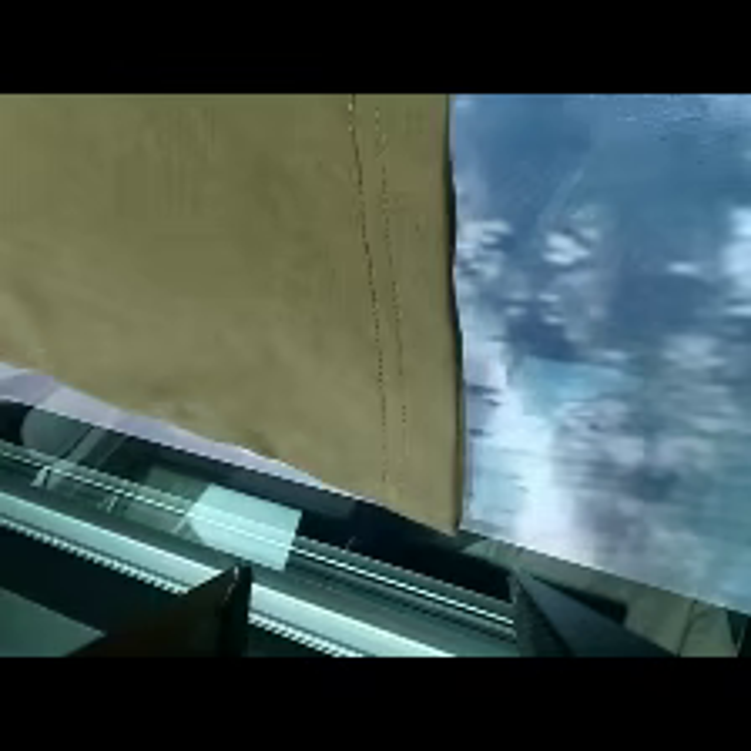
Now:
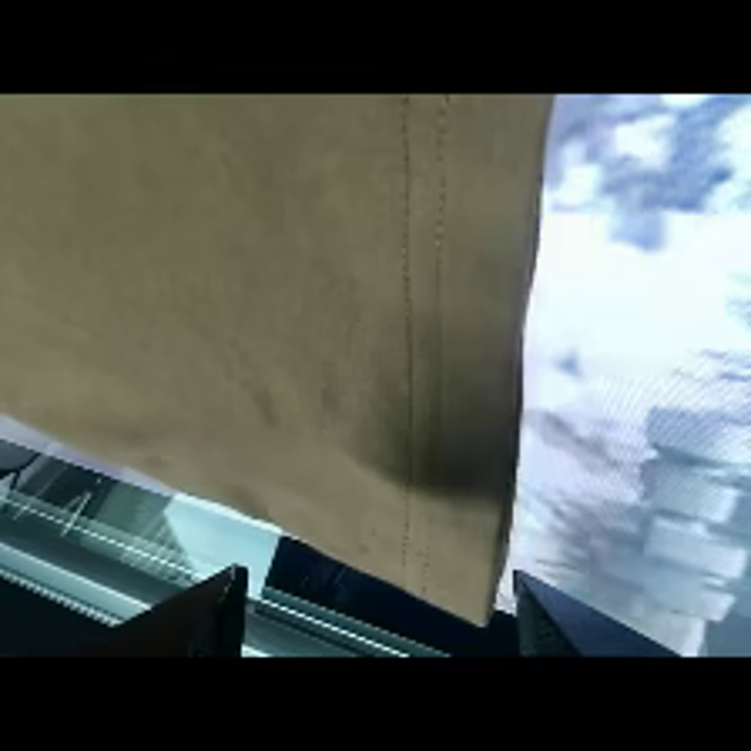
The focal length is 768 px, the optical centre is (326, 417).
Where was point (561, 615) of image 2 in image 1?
on the gripper
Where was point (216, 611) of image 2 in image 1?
on the gripper
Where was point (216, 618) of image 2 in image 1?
on the gripper
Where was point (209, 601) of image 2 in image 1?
on the gripper
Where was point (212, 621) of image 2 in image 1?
on the gripper
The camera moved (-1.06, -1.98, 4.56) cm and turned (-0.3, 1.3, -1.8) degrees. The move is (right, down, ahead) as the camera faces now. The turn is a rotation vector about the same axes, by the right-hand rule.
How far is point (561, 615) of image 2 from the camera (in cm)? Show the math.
In image 1: it moves with the camera, so can't triangulate
Depth by eye ~ 15.9 cm
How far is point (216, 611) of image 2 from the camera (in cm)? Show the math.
In image 1: it moves with the camera, so can't triangulate
Depth by eye ~ 16.7 cm
